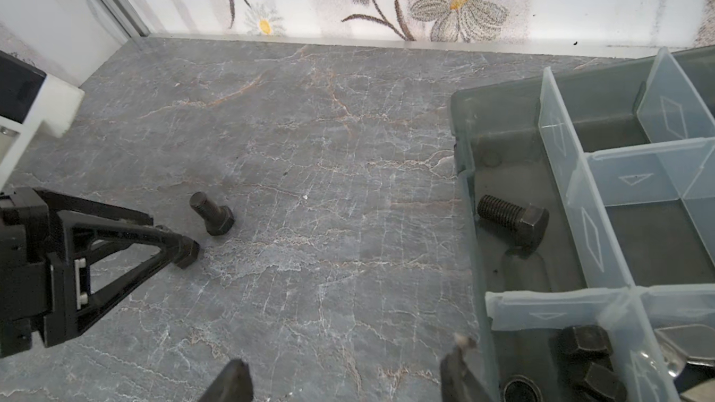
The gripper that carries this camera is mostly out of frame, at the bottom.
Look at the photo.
Would the lone bolt seen at 512,219 remain out ahead of the end effector after it moves 7 cm forward? Return a boolean.
Answer: True
Is the lone bolt seen at 512,219 left or right of the robot hand?
Answer: right
